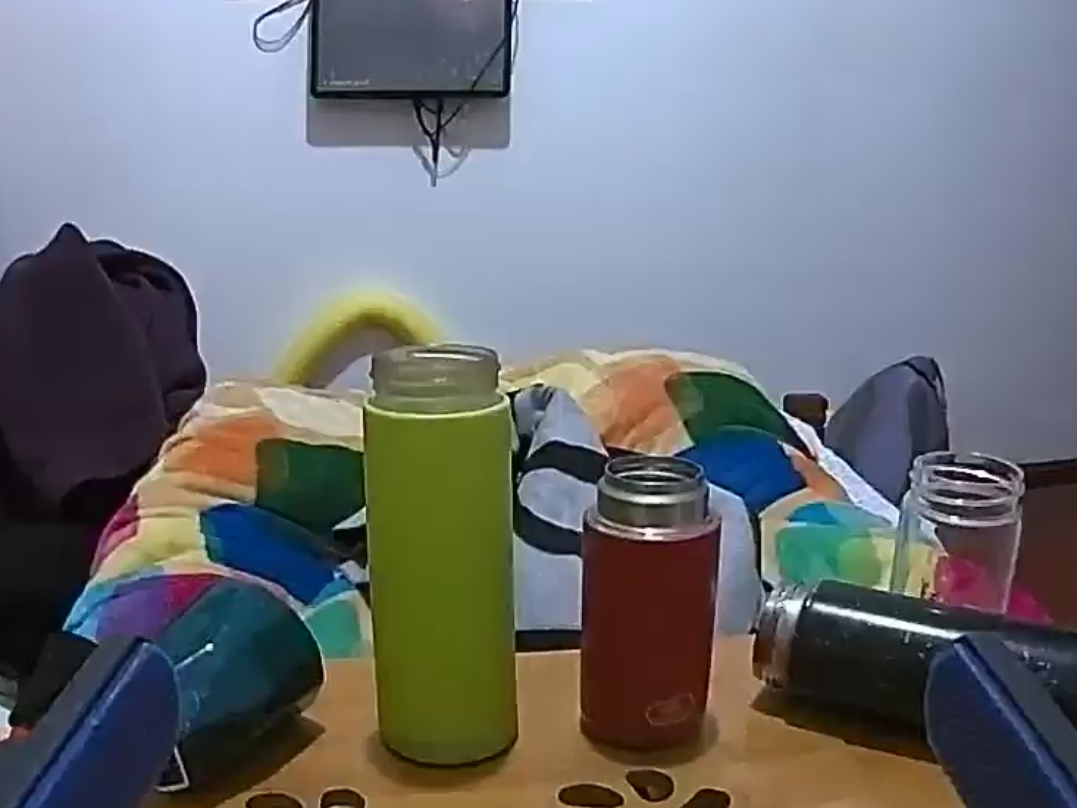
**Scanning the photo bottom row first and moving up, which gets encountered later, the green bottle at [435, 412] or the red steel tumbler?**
The green bottle

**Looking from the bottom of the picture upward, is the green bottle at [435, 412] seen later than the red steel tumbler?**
Yes

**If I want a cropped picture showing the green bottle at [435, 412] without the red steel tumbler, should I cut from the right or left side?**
Right

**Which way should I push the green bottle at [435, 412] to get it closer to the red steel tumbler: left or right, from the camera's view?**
Right

